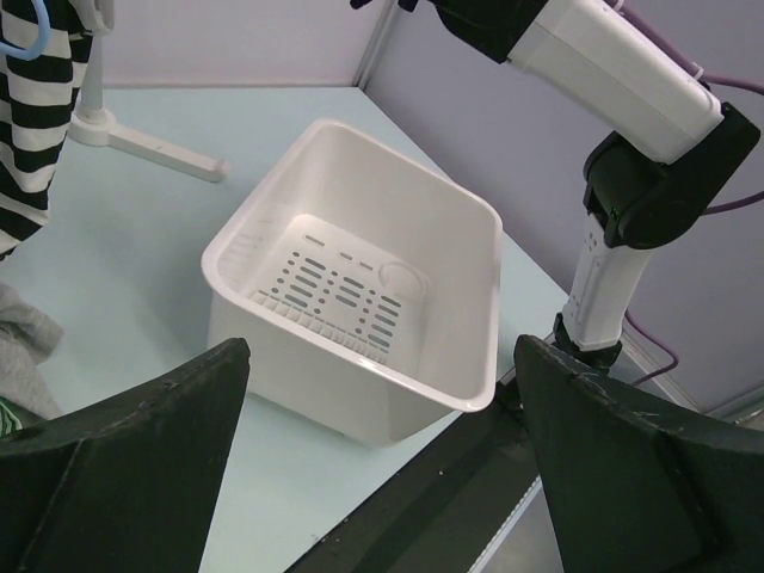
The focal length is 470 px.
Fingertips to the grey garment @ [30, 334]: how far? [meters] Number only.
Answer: 0.419
